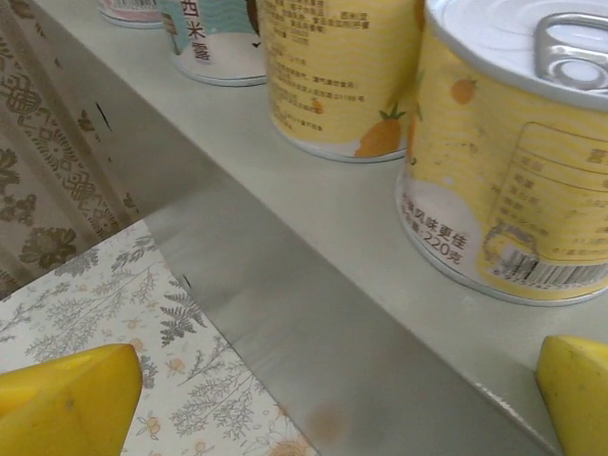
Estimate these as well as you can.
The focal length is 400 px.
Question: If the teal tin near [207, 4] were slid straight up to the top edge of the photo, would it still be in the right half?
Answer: no

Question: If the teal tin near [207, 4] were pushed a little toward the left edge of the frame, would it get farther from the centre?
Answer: yes

